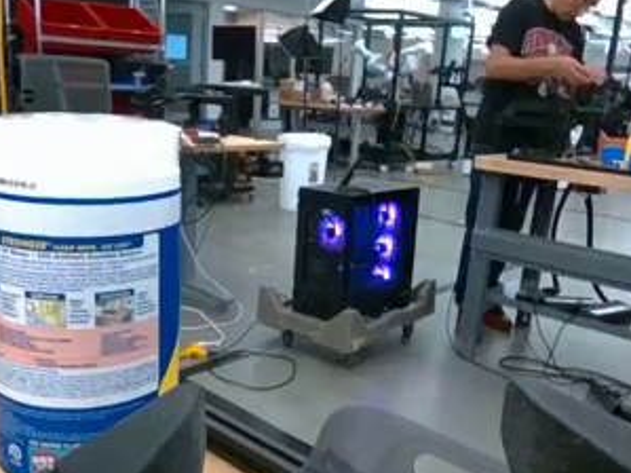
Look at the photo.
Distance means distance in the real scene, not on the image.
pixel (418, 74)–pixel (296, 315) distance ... 296.3 cm
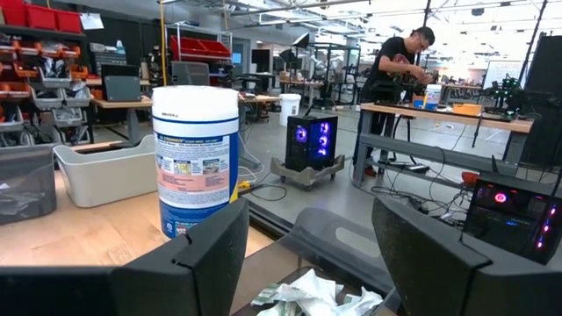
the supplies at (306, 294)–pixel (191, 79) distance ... 327.6 cm
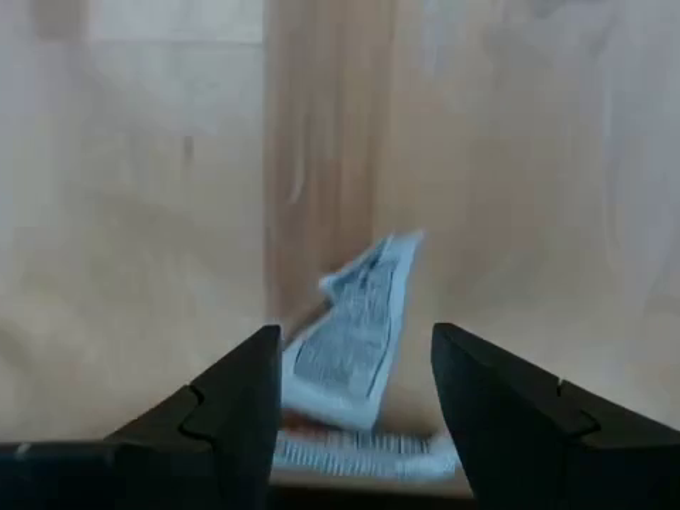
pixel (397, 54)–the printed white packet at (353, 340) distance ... 6.5 cm
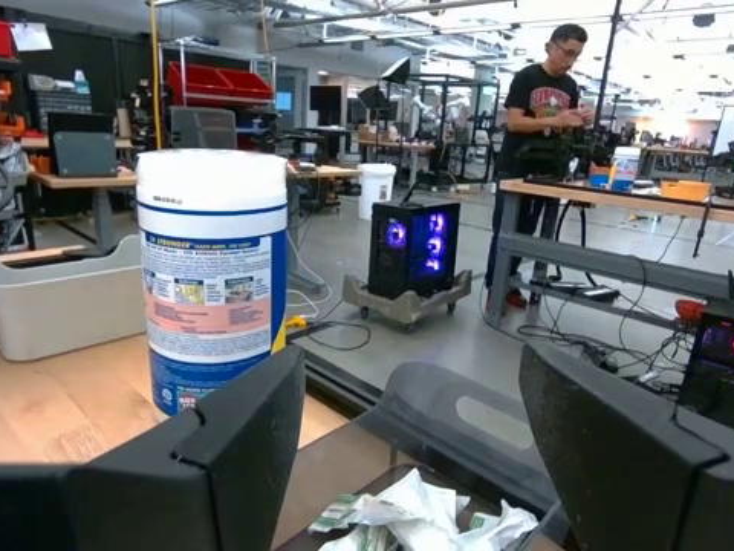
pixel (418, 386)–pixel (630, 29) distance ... 534.7 cm
